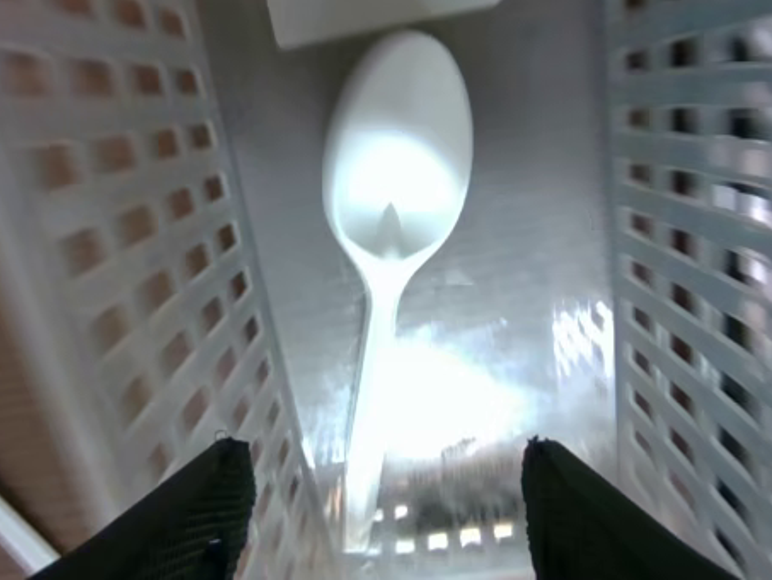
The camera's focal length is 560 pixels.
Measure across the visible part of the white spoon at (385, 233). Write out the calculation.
Real size ≈ 14.3 cm
Edge pixels: (344, 486), (419, 35)
Size in pixels = √((419 − 344)² + (486 − 35)²) = 457 px
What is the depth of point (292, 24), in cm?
14.5
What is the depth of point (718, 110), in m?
0.105
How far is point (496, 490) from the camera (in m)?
0.189
